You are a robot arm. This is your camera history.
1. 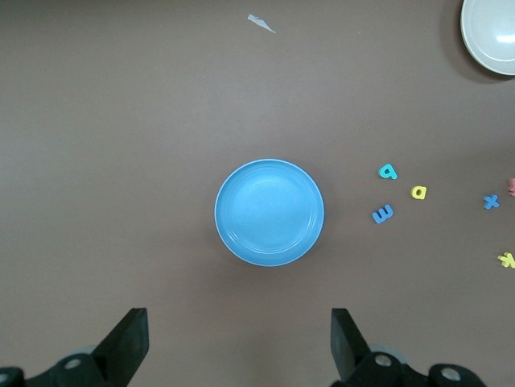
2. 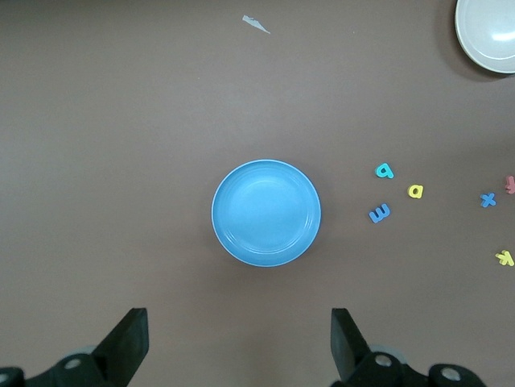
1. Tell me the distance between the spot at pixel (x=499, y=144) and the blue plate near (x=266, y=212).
45.1cm
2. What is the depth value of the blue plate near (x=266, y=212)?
58.3cm
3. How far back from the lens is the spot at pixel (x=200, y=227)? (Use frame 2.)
59.2cm
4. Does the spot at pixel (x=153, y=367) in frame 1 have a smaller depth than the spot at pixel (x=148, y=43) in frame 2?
No
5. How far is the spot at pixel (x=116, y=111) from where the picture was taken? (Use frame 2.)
56.2cm
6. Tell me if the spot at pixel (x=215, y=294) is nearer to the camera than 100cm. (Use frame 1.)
Yes
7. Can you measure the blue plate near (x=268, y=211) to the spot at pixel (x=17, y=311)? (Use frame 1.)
53.6cm
